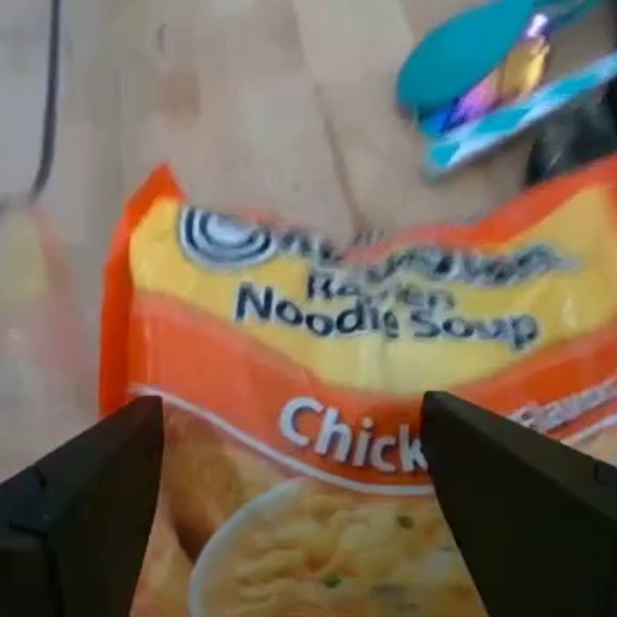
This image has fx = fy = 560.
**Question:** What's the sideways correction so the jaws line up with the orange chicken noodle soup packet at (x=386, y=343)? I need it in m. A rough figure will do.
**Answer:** 0.02 right

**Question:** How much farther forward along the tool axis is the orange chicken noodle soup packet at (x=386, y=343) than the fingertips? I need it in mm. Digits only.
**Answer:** 7

